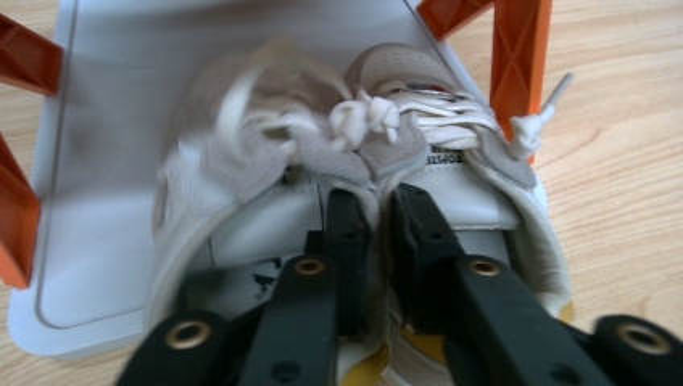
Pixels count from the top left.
est. distance the grey bottom shelf at column 103, row 242 to the surface at column 123, row 211 (cm): 1.6
distance from camera to the surface at column 123, row 211 (cm): 16.1
front-most of the grey bottom shelf at column 103, row 242, the surface at column 575, row 105: grey bottom shelf at column 103, row 242
distance camera to the surface at column 76, row 111 (cm): 18.7
